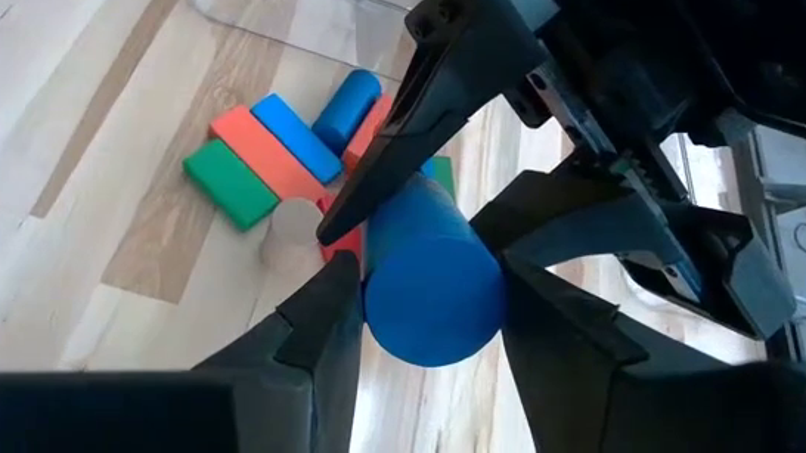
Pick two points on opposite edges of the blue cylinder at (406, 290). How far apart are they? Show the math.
Real span ≈ 2.8 cm
Edges: (366, 320), (477, 239)
Span in the image = sqrt((477 - 366)^2 + (320 - 239)^2) = 137 px
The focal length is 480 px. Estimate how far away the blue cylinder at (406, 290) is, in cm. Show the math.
Depth = focal length * real span / span in the image = 480 * 2.8 / 137 = 9.8 cm
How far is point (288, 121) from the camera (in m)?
0.347
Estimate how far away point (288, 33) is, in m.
0.396
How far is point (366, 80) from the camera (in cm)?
37.0
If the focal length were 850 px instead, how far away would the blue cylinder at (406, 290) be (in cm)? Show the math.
Depth = focal length * real span / span in the image = 850 * 2.8 / 137 = 17.4 cm
